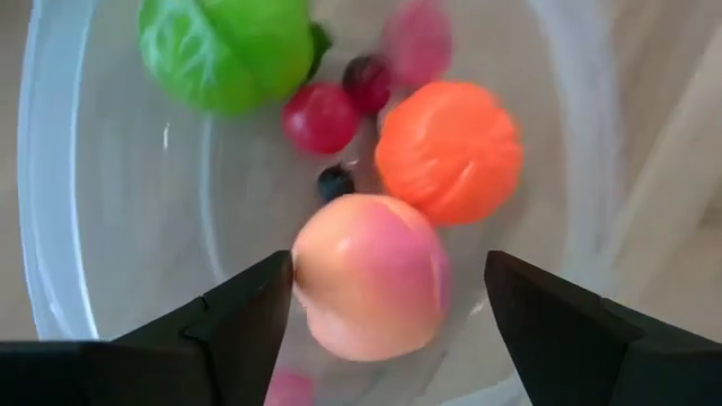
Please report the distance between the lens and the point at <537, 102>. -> The point at <537, 102> sits 17.0 centimeters from the camera.
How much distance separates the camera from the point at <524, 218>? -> The camera is separated from the point at <524, 218> by 16.8 centimeters.
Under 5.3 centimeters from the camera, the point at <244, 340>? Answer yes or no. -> no
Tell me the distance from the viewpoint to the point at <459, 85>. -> The camera sees the point at <459, 85> at a depth of 12.4 centimeters.
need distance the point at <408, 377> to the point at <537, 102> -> The point at <537, 102> lies at a distance from the point at <408, 377> of about 13.8 centimeters.
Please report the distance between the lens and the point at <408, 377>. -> The point at <408, 377> appears at a camera distance of 15.6 centimeters.
